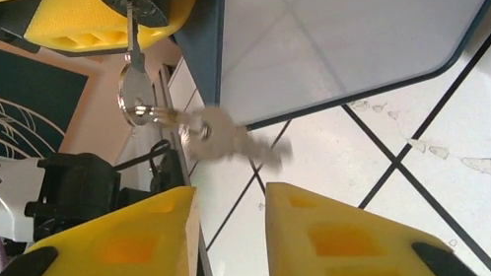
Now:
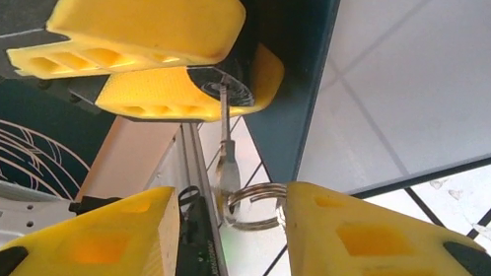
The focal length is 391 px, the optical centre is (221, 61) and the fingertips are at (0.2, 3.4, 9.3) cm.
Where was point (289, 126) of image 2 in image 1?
[208, 45]
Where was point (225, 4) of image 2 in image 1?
out of view
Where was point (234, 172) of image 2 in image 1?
[143, 80]
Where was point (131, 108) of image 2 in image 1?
[60, 40]
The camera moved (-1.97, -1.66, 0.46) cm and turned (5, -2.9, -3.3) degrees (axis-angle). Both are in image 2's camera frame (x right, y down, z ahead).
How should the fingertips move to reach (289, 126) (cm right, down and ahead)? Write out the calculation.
In image 1: (208, 45)
Lens distortion: small
Without the rotation = (208, 45) rotated by (-5, 2.9, 3.3) degrees = (228, 79)
Parallax in x = 228 - 289 = -61 px
Pixels from centre = 228 - 221 = 7 px
Depth = (focal length × move right - pixels from centre × move ahead) / parallax = (391 × (-1.97) - 7 × 0.46) / (-61) = (-770.27 - 3.22) / (-61) = -773.49 / (-61) = 12.7 cm
Right of the camera = (x - centre x) × depth / focal length = (289 - 221) × 12.7 / 391 = 2.2 cm
Down from the camera = (y - centre y) × depth / focal length = (126 - 61) × 12.7 / 391 = 2.1 cm
From the fingertips = (right, down, depth) - fingertips = (2.2, 2.1, 12.7) - (0.2, 3.4, 9.3) = (2.0, -1.3, 3.4) cm
Is that point where the fingertips would close? no
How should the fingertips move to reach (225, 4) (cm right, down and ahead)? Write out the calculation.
In image 1: out of view, so can't triangulate
Estimated depth ≈ 8.7 cm
Right of the camera = (x - centre x) × depth / focal length = (225 - 221) × 8.7 / 391 = 0.1 cm
Down from the camera = (y - centre y) × depth / focal length = (4 - 61) × 8.7 / 391 = -1.3 cm
From the fingertips = (right, down, depth) - fingertips = (0.1, -1.3, 8.7) - (0.2, 3.4, 9.3) = (-0.1, -4.7, -0.6) cm
Is that point where the fingertips would close? no
